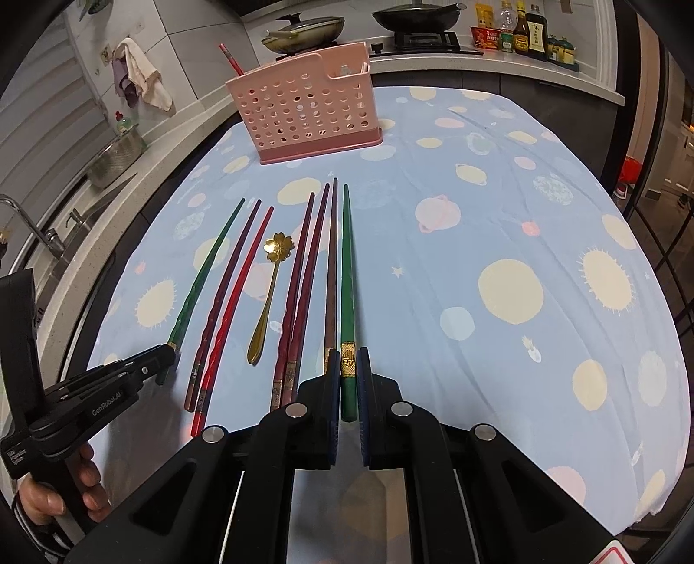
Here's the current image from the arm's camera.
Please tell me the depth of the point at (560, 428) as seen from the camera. 108 mm
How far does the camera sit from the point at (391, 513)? 108 mm
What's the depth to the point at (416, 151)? 291 mm
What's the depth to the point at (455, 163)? 263 mm
